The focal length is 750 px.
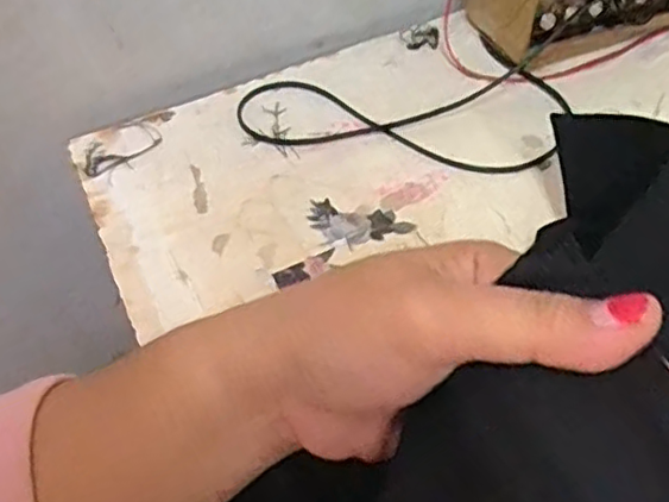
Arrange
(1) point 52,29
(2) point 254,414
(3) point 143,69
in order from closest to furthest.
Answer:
(2) point 254,414
(1) point 52,29
(3) point 143,69

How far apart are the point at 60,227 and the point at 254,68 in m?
0.193

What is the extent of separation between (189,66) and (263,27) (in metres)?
0.058

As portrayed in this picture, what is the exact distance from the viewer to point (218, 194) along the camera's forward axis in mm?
467

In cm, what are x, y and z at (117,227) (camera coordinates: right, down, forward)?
(-13.4, -1.4, 45.2)

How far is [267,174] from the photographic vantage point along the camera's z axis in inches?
18.86

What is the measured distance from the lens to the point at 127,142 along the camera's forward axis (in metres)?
0.489

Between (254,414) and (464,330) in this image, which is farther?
(254,414)

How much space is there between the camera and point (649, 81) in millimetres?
520

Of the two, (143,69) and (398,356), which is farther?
(143,69)

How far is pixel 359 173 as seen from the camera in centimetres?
47.2

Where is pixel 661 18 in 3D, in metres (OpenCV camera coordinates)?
(0.227, -0.163, 0.539)

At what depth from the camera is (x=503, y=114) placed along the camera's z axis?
497mm

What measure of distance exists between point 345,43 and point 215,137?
134mm

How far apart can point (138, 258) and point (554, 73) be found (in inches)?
12.08

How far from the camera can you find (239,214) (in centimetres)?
46.1

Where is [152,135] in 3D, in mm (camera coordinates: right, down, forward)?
(-123, -78, 493)

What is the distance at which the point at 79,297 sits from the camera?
2.018 ft

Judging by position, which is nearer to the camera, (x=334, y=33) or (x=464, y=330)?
(x=464, y=330)

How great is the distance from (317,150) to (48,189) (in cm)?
20.5

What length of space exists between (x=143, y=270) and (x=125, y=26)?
0.515ft

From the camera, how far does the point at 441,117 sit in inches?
19.44

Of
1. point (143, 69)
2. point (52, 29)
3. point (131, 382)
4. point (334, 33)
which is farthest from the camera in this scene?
point (334, 33)
